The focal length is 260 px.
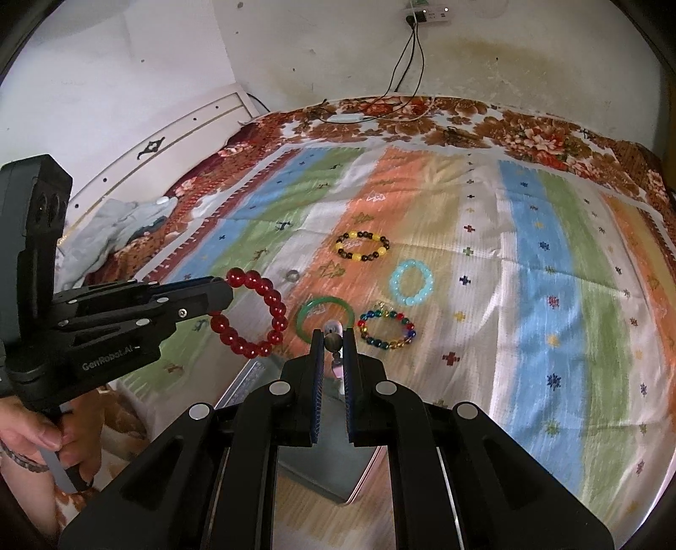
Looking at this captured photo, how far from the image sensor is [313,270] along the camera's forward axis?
39.0 centimetres

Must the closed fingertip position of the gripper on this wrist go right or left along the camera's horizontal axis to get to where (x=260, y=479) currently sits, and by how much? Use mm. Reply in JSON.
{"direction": "left", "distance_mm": 18}

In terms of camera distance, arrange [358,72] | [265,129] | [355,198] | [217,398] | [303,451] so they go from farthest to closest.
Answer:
[265,129] → [358,72] → [355,198] → [217,398] → [303,451]

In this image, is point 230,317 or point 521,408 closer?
point 521,408

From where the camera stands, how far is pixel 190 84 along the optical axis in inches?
31.65

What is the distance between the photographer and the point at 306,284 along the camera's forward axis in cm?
37.4

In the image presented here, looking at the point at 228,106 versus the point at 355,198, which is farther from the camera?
the point at 228,106

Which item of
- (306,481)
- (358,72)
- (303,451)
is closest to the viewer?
(306,481)

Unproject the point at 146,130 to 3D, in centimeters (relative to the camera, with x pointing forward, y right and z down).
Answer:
(70.3, -76.1, -58.5)

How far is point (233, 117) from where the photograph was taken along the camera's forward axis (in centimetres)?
103.1

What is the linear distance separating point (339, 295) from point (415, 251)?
0.440 feet

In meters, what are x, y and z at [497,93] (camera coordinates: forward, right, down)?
(0.654, 0.607, -0.692)

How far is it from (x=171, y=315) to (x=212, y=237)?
464 mm

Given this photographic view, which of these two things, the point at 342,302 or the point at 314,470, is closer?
the point at 314,470

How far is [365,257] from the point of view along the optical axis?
15.28 inches

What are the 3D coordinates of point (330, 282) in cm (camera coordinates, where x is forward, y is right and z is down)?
(36.8, -1.0, 0.8)

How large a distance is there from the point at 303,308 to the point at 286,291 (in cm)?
4.3

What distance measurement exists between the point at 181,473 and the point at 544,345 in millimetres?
352

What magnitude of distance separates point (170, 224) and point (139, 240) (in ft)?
0.342

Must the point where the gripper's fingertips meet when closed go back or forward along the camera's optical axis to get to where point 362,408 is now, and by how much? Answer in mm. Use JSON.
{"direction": "back", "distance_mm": 57}

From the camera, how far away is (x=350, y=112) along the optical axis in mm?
899

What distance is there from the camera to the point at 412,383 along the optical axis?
248 millimetres

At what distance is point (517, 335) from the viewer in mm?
252

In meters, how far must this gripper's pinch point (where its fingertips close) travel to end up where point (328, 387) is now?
0.143

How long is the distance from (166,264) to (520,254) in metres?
0.678

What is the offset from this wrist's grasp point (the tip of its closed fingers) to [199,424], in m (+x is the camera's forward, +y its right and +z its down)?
(-0.071, -0.040, 0.005)

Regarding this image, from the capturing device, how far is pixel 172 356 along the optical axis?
12.32 inches
